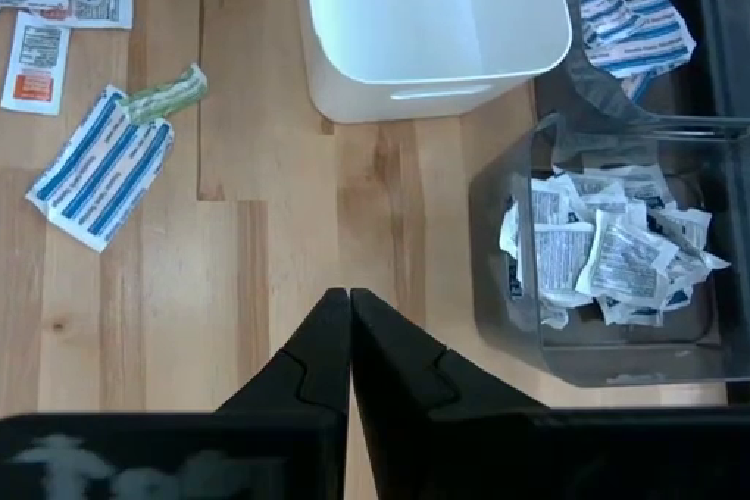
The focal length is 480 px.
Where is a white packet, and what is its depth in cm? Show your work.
Pixel: (33, 88)
Edges: (29, 111), (44, 22)
Size in pixels = √((44 - 29)² + (111 - 22)²) = 90 px
True size ≈ 5.8 cm
Depth = focal length · true size / size in pixels = 480 · 5.8 / 90 = 30.9 cm
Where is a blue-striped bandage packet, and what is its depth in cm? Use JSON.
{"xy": [658, 49], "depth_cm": 32.8}
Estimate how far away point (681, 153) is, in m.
0.323
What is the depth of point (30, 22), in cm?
29.3
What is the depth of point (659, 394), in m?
0.322
